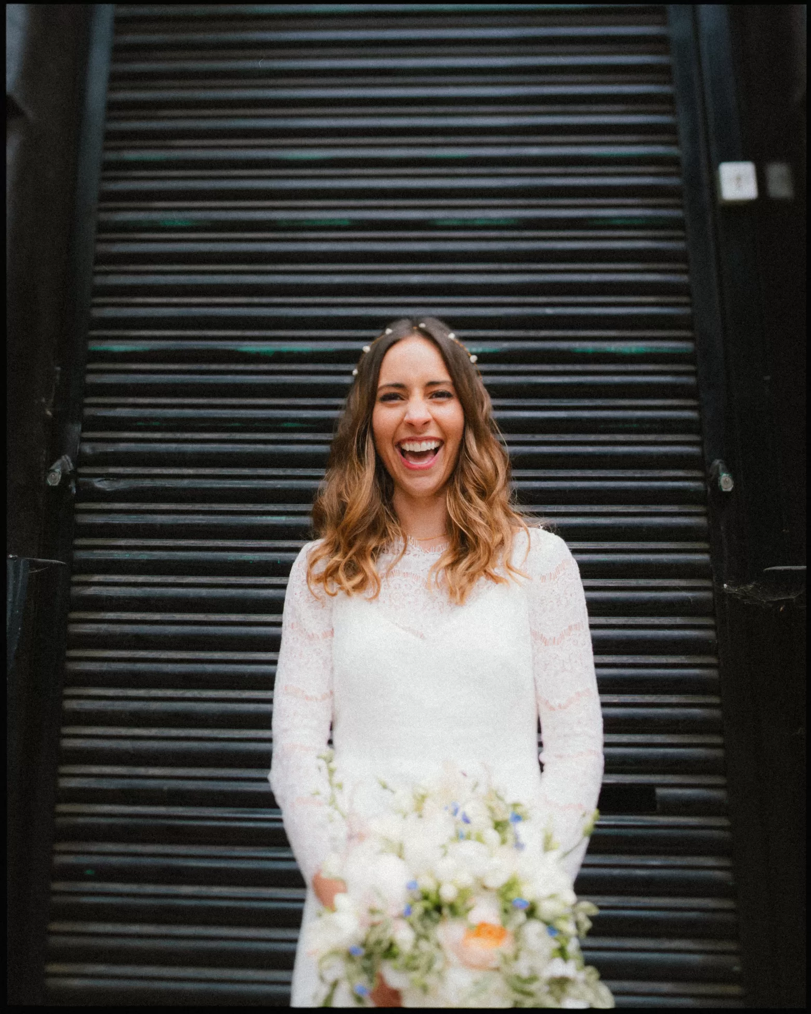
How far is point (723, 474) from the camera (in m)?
2.81
